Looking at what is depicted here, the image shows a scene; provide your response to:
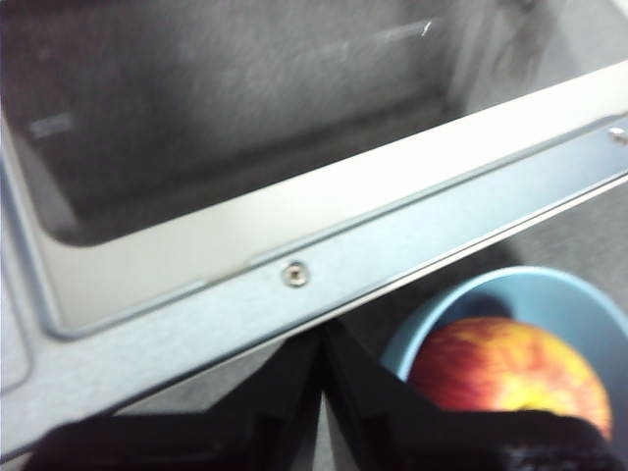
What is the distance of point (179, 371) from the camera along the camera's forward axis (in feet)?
0.331

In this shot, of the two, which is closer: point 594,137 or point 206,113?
point 594,137

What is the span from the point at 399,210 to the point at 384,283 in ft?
0.069

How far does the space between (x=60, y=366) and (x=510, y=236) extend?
0.699ft

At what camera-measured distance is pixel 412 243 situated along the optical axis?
4.69 inches

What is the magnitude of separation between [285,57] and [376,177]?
11.9 centimetres

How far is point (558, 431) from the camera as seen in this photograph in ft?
0.176

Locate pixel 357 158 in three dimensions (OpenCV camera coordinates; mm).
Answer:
(10, -22, 127)

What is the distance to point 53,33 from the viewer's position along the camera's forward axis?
0.618 ft

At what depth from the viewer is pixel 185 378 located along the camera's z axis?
10.1 cm

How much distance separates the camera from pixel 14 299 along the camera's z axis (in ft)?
0.327

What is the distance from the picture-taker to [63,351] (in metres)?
0.098

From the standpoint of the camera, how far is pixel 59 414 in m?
0.094

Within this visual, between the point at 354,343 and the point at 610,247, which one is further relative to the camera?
the point at 610,247

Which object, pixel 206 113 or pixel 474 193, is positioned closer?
pixel 474 193

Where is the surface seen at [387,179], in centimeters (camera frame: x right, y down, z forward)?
(1.9, -1.6, 12.6)
